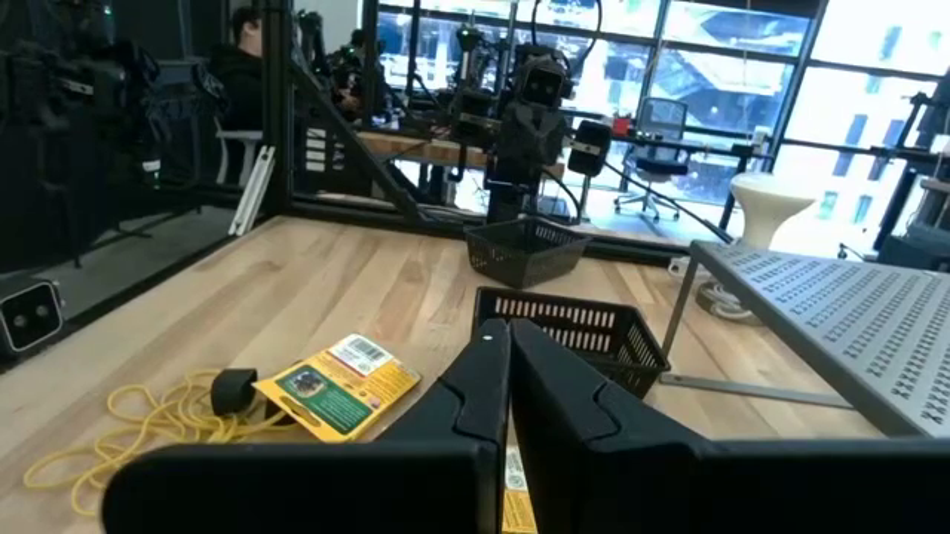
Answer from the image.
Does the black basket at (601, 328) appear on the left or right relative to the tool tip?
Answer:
right
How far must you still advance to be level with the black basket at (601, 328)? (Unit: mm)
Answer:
322 millimetres
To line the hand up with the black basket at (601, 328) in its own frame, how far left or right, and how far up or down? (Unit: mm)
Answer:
right 114 millimetres; down 166 millimetres
